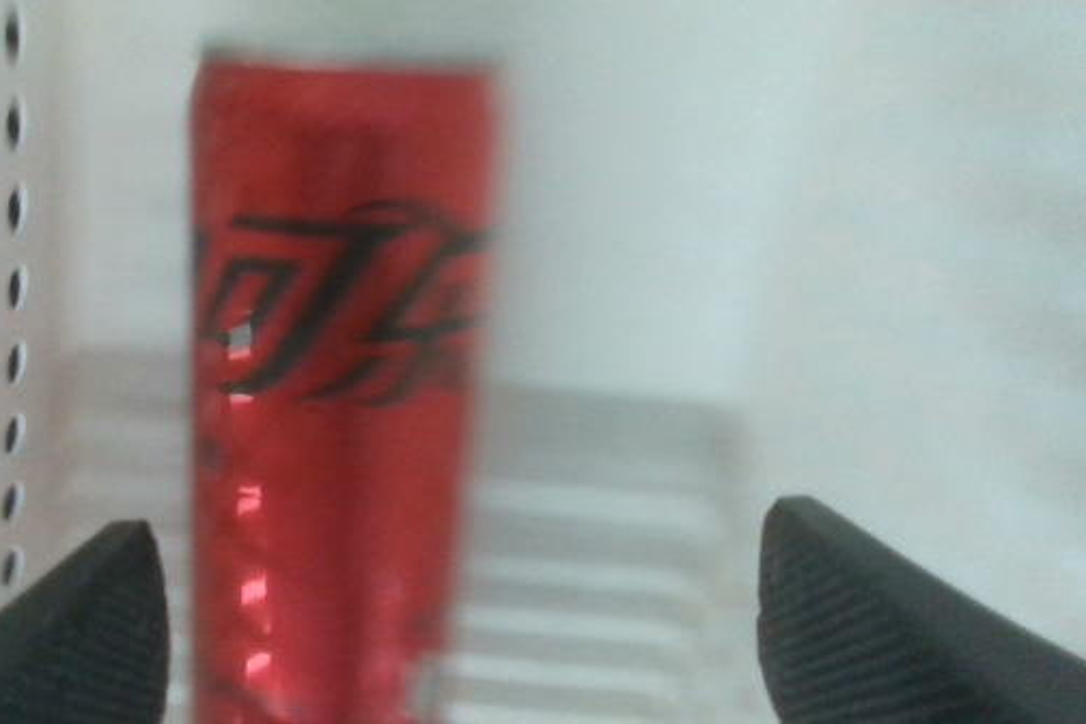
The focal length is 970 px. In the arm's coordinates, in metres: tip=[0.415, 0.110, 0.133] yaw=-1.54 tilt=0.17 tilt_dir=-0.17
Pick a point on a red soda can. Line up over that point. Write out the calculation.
Red soda can: at (343, 380)
Spot straight below the gripper: (441, 376)
Gap right in the picture ≈ -0.020 m
Gap up in the picture ≈ 0.011 m
Picture right, in the arm's axes = (cos(yaw), sin(yaw)) = (cos(-1.54), sin(-1.54)) = (0.031, -1.000)
Picture up, in the arm's axes = (-sin(yaw), cos(yaw)) = (1.000, 0.031)
Move = gap right * picture right + gap up * picture up = -0.020 * (0.031, -1.000) + 0.011 * (1.000, 0.031) = (0.010, 0.020) m
Target = tip + move = (0.415, 0.110) + (0.010, 0.020) = (0.425, 0.130) m
Distance to move = sqrt(0.010^2 + 0.020^2) = 0.022 m
Already lined up (within 0.02 m)? 0.022 >= 0.02, so no
